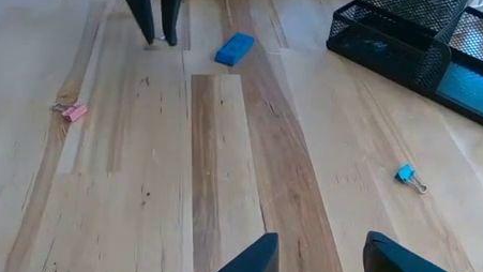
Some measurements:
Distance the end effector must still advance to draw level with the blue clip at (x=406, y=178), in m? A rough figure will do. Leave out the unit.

0.15

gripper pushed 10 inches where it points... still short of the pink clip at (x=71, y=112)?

no

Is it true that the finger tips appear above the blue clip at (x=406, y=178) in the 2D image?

no

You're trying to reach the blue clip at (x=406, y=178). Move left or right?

right

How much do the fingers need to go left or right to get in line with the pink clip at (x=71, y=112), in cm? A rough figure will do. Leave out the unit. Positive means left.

+18

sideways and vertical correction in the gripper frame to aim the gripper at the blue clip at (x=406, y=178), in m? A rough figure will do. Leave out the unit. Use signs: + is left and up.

(-0.07, -0.03)

